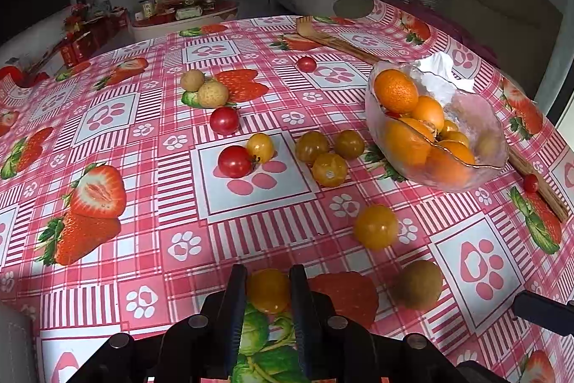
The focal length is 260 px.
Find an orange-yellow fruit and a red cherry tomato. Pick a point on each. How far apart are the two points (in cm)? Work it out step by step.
Orange-yellow fruit: pixel (396, 92), depth ≈ 15.6 cm
Red cherry tomato: pixel (235, 162), depth ≈ 15.7 cm
Difference in the image plane ≈ 12.4 cm
Depth difference = 15.7 − 15.6 = 0.1 cm
Straight-line distance = √(difference in the image plane² + depth difference²) = √(12.4² + 0.1²) = 12.4 cm
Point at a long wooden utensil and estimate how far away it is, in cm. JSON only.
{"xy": [310, 34], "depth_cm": 33.6}
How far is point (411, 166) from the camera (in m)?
0.143
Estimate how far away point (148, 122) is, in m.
0.211
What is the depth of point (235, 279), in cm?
10.7
